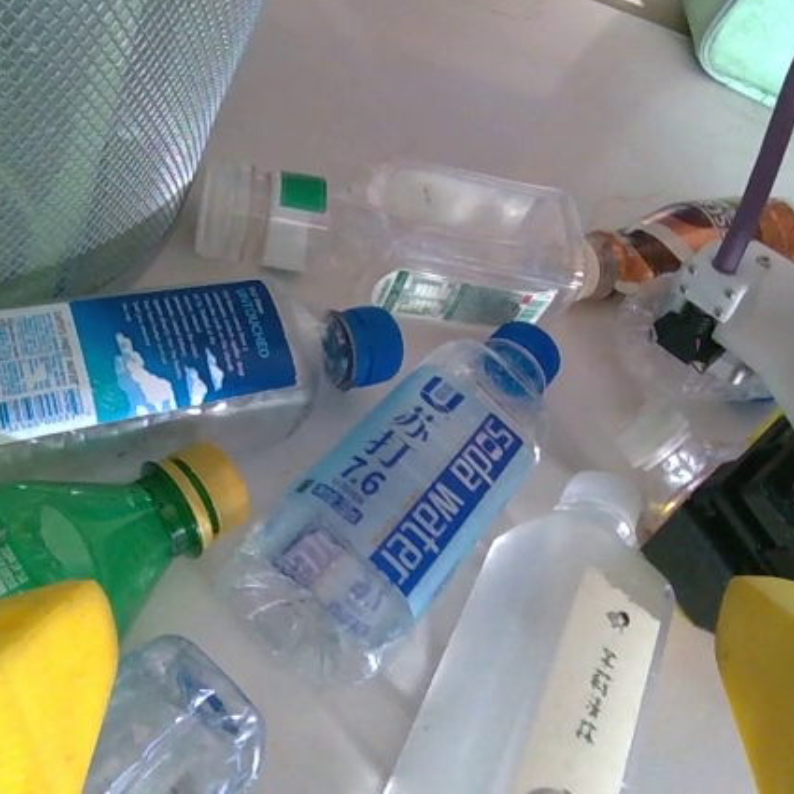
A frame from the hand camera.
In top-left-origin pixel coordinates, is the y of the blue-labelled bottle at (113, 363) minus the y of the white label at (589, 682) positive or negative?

Negative.

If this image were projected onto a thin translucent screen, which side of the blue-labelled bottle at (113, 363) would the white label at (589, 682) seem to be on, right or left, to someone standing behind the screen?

Left.

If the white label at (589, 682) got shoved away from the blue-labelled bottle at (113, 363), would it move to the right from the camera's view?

Yes.

